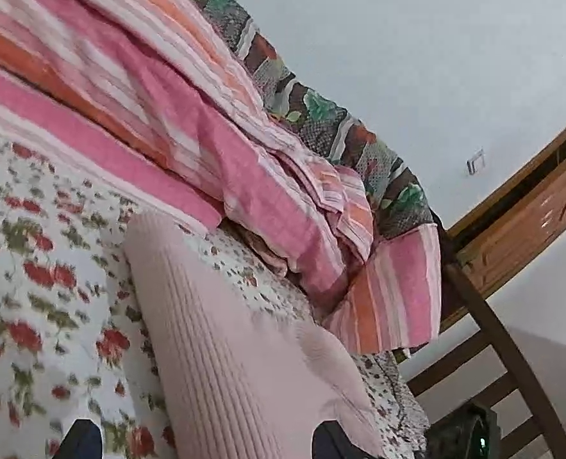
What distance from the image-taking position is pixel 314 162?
0.70 meters

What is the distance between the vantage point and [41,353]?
16.2 centimetres

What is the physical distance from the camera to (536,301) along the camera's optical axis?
2102mm

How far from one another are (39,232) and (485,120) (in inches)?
56.45

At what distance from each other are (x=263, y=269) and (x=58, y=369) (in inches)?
19.45

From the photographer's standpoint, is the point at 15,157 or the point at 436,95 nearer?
the point at 15,157

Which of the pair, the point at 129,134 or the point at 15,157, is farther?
the point at 129,134

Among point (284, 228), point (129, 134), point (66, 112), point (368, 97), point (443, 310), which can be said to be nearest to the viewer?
point (66, 112)

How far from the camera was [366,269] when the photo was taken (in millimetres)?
749

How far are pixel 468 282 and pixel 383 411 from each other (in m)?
0.40

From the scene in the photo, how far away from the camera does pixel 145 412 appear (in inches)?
7.41

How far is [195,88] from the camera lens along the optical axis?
17.91 inches

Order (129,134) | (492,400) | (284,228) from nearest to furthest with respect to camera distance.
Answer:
(129,134)
(284,228)
(492,400)

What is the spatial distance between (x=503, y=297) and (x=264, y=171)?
2.23 meters

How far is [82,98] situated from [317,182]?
38.9 centimetres

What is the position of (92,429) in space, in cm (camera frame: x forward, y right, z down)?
(9.2, -5.4, 5.6)

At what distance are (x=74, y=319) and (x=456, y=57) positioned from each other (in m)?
1.21

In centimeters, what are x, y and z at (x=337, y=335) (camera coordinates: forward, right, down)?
(69.0, 10.1, 18.6)

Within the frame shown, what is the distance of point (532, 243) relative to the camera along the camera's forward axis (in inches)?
72.70

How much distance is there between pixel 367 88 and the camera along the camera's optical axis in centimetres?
98.2

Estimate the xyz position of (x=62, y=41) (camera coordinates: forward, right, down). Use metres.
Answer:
(0.341, -0.215, -0.218)

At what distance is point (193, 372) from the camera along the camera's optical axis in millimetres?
207

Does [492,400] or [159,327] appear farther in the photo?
[492,400]
